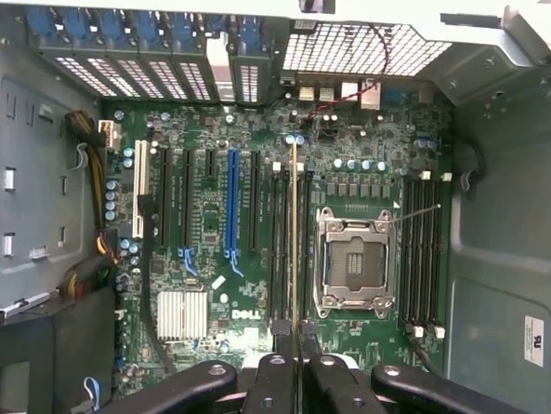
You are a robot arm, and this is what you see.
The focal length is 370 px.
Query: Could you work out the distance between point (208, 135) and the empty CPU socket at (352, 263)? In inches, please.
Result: 7.0 in
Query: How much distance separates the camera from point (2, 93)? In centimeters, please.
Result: 20.2 cm
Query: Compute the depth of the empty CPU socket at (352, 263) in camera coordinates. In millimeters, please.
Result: 341 mm
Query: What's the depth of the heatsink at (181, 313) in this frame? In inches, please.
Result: 12.9 in
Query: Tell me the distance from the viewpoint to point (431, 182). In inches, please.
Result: 13.5 in
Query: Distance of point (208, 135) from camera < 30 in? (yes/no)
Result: Yes
